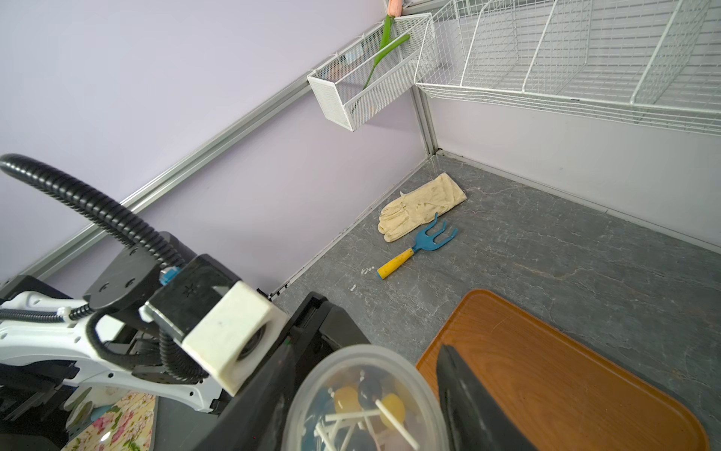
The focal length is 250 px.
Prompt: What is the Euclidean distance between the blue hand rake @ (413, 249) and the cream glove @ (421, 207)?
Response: Just about 0.131 meters.

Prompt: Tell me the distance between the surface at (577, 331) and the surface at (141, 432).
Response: They're about 0.948 meters apart.

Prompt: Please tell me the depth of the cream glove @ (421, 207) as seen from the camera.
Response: About 0.705 meters.

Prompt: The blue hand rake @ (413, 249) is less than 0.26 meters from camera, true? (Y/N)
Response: N

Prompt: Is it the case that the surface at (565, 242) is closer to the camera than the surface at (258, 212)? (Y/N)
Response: Y

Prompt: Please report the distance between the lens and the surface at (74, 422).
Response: 0.671 meters, roughly.

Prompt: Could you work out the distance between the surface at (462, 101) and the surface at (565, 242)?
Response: About 0.403 meters.

